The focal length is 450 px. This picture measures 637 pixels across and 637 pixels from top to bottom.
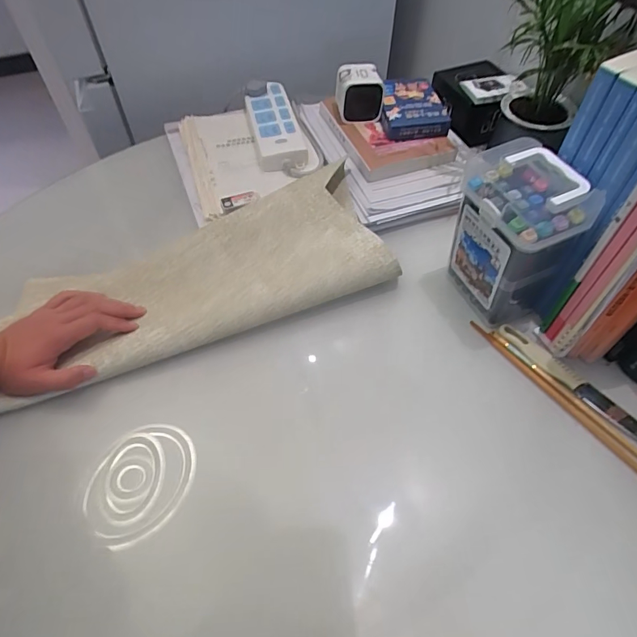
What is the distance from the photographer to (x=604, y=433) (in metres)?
0.471

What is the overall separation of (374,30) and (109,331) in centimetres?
73.0

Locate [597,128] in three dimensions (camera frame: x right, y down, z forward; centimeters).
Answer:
(25.5, -17.3, 41.8)

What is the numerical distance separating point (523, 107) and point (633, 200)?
335mm

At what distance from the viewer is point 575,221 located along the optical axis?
1.438ft

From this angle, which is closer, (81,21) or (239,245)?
(239,245)

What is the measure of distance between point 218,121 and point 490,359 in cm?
61.3

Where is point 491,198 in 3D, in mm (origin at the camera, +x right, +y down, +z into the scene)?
(174, -121, 455)

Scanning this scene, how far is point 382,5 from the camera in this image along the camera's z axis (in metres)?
0.799

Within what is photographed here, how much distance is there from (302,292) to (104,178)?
0.492 meters

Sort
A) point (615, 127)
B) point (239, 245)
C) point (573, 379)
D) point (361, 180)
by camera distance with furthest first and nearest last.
point (361, 180), point (239, 245), point (573, 379), point (615, 127)

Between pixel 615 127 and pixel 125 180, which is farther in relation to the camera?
pixel 125 180

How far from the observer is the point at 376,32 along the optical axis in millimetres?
856

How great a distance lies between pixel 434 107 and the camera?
69.5 centimetres

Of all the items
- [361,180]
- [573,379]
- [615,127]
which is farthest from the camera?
[361,180]

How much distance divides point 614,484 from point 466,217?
1.023 ft

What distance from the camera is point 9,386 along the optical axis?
47.1cm

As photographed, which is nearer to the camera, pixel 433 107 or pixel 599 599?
pixel 599 599

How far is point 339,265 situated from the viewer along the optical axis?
21.22 inches

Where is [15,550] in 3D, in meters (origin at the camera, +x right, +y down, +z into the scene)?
(-0.303, 0.231, 0.432)

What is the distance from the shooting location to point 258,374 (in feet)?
1.773

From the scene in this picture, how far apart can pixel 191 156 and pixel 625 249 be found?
649mm

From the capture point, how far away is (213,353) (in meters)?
0.538
